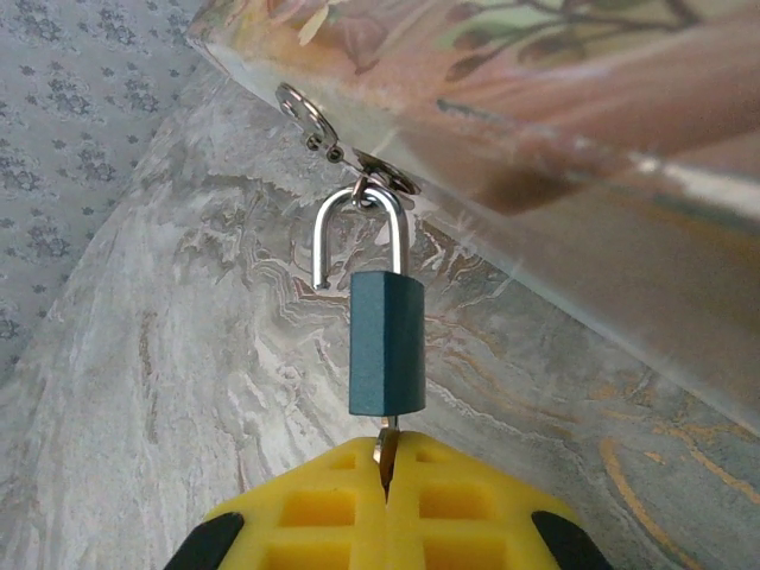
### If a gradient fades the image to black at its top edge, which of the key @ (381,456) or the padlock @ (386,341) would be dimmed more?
The padlock

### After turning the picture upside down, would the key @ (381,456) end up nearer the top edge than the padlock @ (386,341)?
Yes

